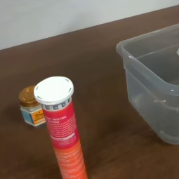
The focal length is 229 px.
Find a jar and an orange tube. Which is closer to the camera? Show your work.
Jar: at (31, 107), depth ~ 33.1 cm
Orange tube: at (59, 125), depth ~ 18.4 cm
Compare the depths: 18.4 < 33.1
Closer: orange tube
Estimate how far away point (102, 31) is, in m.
0.626
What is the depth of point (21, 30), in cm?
60.9
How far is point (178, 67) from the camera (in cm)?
38.2
